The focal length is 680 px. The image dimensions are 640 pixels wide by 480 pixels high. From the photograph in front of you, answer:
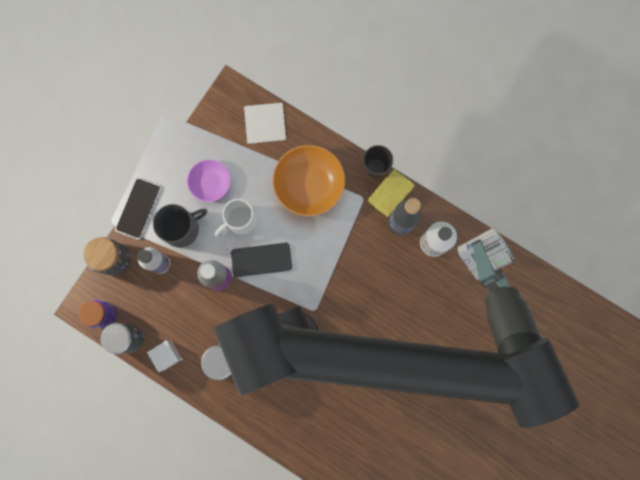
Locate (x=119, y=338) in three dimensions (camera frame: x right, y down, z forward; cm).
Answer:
(-43.6, 21.4, 147.6)

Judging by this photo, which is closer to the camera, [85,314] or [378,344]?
[378,344]

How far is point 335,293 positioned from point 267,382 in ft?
2.131

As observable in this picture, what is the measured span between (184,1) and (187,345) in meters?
1.596

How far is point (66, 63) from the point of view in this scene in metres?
2.613

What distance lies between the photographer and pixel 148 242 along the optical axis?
1629 millimetres

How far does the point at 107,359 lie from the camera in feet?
8.056

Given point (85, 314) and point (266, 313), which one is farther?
point (85, 314)

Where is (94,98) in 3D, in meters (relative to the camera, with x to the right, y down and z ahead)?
(-0.862, -0.541, 2.593)

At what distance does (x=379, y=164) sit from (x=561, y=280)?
515 mm

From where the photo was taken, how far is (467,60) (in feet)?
8.574

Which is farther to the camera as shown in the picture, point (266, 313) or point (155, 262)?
point (155, 262)

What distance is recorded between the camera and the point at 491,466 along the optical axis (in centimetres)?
155.6

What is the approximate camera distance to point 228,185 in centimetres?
161.9

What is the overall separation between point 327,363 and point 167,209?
728 mm

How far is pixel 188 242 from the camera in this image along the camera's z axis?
5.230 ft

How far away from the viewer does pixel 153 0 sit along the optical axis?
104.27 inches
